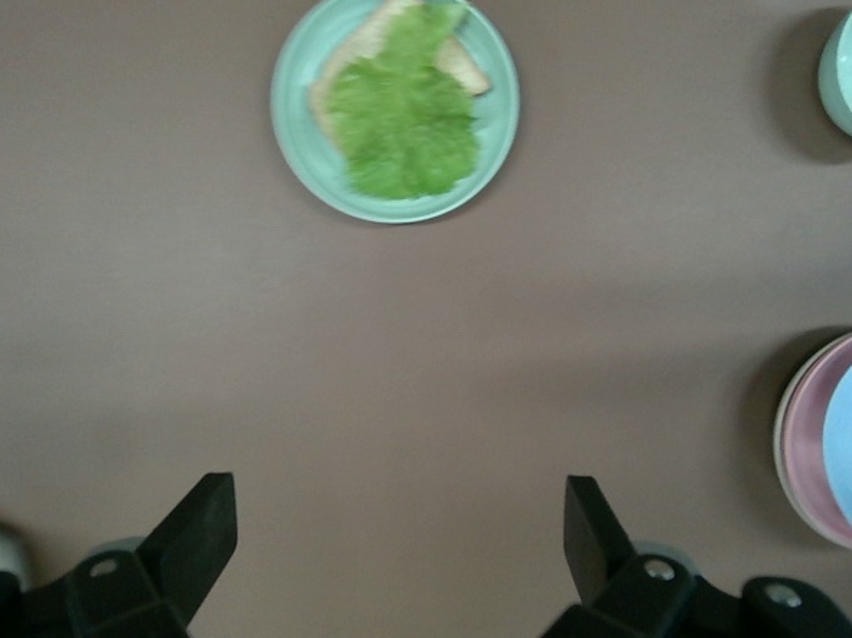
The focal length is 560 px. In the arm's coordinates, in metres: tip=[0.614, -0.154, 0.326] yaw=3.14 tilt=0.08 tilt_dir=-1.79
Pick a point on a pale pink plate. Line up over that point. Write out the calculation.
Pale pink plate: pixel (803, 443)
Going straight down, the gripper lands at: (417, 365)
Gap right in the image ≈ 0.311 m
Gap up in the image ≈ -0.066 m
Image right, in the arm's axes = (cos(yaw), sin(yaw)) = (cos(3.14), sin(3.14)) = (-1.000, 0.002)
Image up, in the arm's axes = (-sin(yaw), cos(yaw)) = (-0.002, -1.000)
Move = gap right × image right + gap up × image up = 0.311 × (-1.000, 0.002) + (-0.066) × (-0.002, -1.000) = (-0.311, 0.067) m
Target = tip + move = (0.614, -0.154) + (-0.311, 0.067) = (0.303, -0.087) m
Length of the move = √((-0.311)² + 0.067²) = 0.318 m
Lined up before the move (within 0.02 m)? 0.318 ≥ 0.02, so no
